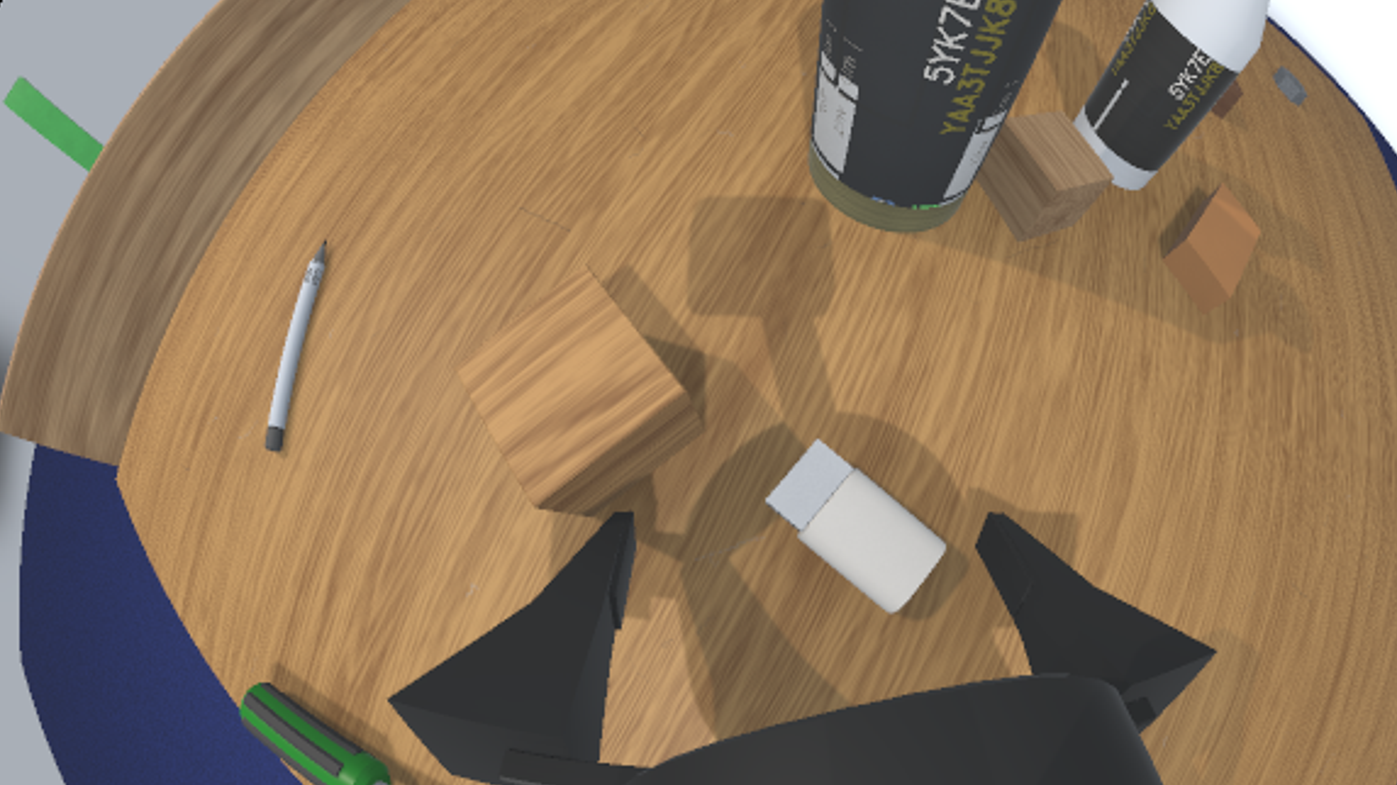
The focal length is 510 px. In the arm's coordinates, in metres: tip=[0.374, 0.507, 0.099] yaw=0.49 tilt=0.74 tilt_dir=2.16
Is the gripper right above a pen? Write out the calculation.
Pen: pixel (293, 352)
Going straight down, the gripper lands at: (819, 534)
Error right in the image ≈ -0.211 m
Error up in the image ≈ 0.058 m
Image right, in the arm's axes = (cos(yaw), sin(yaw)) = (cos(0.49), sin(0.49)) = (0.882, 0.471)
Image up, in the arm's axes = (-sin(yaw), cos(yaw)) = (-0.471, 0.882)
Move = error right × image right + error up × image up = -0.211 × (0.882, 0.471) + 0.058 × (-0.471, 0.882) = (-0.213, -0.048) m
New position = tip + move = (0.374, 0.507) + (-0.213, -0.048) = (0.161, 0.459) m
Length of the move = √((-0.213)² + (-0.048)²) = 0.218 m
Lined up (within 0.02 m)? 0.218 ≥ 0.02, so no
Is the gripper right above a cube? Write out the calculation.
Cube: pixel (1042, 174)
Going straight down, the gripper lands at: (819, 534)
Error right in the image ≈ 0.078 m
Error up in the image ≈ 0.109 m
Image right, in the arm's axes = (cos(yaw), sin(yaw)) = (cos(0.49), sin(0.49)) = (0.882, 0.471)
Image up, in the arm's axes = (-sin(yaw), cos(yaw)) = (-0.471, 0.882)
Move = error right × image right + error up × image up = 0.078 × (0.882, 0.471) + 0.109 × (-0.471, 0.882) = (0.017, 0.133) m
New position = tip + move = (0.374, 0.507) + (0.017, 0.133) = (0.391, 0.640) m
Length of the move = √(0.017² + 0.133²) = 0.134 m
Lined up (within 0.02 m)? 0.134 ≥ 0.02, so no
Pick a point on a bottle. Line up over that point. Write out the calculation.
Bottle: pixel (1161, 79)
Going straight down, the gripper lands at: (819, 534)
Error right in the image ≈ 0.137 m
Error up in the image ≈ 0.148 m
Image right, in the arm's axes = (cos(yaw), sin(yaw)) = (cos(0.49), sin(0.49)) = (0.882, 0.471)
Image up, in the arm's axes = (-sin(yaw), cos(yaw)) = (-0.471, 0.882)
Move = error right × image right + error up × image up = 0.137 × (0.882, 0.471) + 0.148 × (-0.471, 0.882) = (0.051, 0.195) m
New position = tip + move = (0.374, 0.507) + (0.051, 0.195) = (0.425, 0.702) m
Length of the move = √(0.051² + 0.195²) = 0.202 m
Lined up before the move (within 0.02 m)? 0.202 ≥ 0.02, so no
